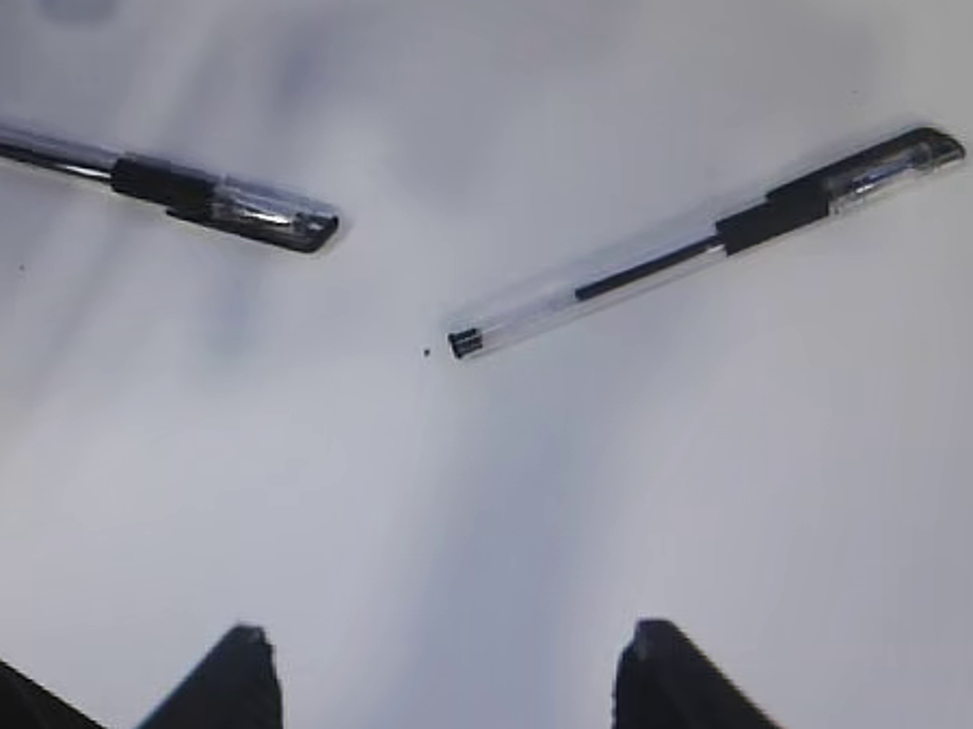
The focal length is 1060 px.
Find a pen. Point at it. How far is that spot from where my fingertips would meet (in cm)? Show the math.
Where the fingertips would meet: pixel (441, 654), depth ≈ 12.1 cm
Pen: pixel (872, 174), depth ≈ 29.7 cm
Forward = object depth − fingertip depth = 29.7 − 12.1 = 17.6 cm
Right of the fingertips ≈ 11.8 cm
Down from the fingertips ≈ -9.7 cm
Distance = √(forward² + right² + down²) = √(17.6² + 11.8² + (-9.7)²) = 23.3 cm
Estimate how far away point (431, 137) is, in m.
0.313
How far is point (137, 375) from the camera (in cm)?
32.9
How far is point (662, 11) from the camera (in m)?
0.304
